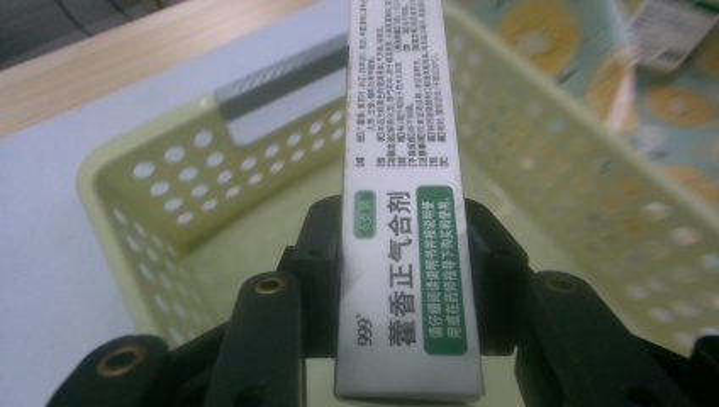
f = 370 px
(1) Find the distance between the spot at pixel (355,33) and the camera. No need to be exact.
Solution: Roughly 10 centimeters.
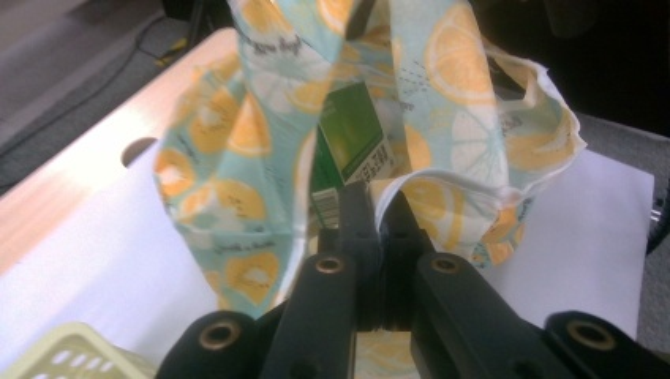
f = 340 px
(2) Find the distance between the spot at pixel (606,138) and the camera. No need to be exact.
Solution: Roughly 120 centimeters.
